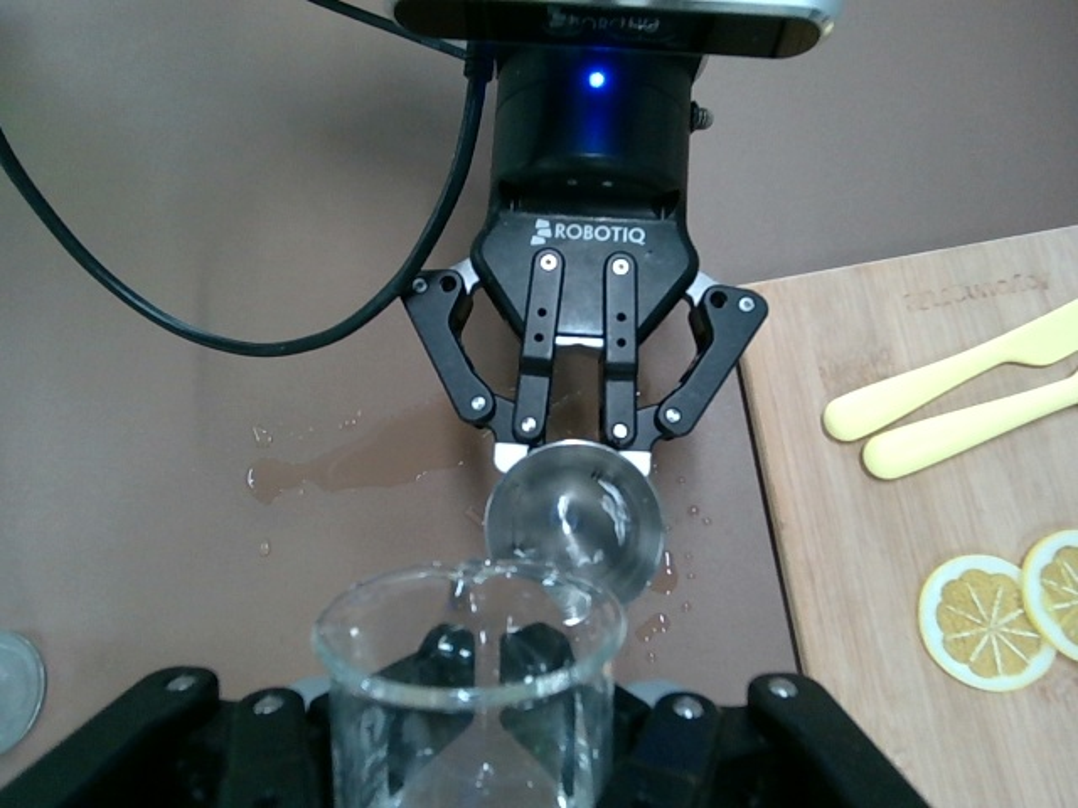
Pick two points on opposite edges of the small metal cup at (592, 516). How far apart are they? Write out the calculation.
Physical span ≈ 5.2 cm
Edge pixels: (497, 485), (665, 541)
Span in pixels = sqrt((665 - 497)^2 + (541 - 485)^2) = 177 px
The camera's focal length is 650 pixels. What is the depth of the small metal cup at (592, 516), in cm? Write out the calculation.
Distance from the camera = focal length * physical span / span in pixels = 650 * 5.2 / 177 = 19.1 cm
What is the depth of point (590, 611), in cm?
14.8
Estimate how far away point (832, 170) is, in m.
0.37
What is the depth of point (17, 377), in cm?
43.4
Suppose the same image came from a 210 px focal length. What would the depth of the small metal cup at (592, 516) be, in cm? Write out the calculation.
Distance from the camera = focal length * physical span / span in pixels = 210 * 5.2 / 177 = 6.2 cm
